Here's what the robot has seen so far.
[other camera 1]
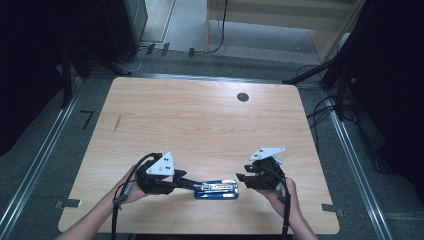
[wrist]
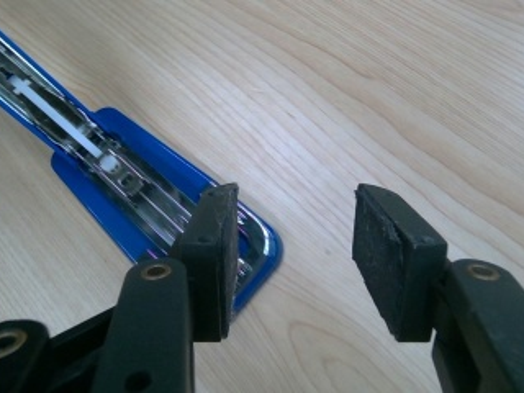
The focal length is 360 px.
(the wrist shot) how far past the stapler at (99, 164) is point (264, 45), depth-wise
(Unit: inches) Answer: 1.4 inches
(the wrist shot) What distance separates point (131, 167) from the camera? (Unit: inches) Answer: 7.2 inches
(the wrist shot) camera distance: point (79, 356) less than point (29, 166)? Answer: Yes
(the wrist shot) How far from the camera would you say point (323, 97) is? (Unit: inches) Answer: 8.0 inches
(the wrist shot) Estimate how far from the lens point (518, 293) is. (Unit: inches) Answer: 2.4 inches
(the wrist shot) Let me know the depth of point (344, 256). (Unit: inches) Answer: 6.8 inches
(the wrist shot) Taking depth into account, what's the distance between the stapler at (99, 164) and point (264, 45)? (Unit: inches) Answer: 4.7 inches
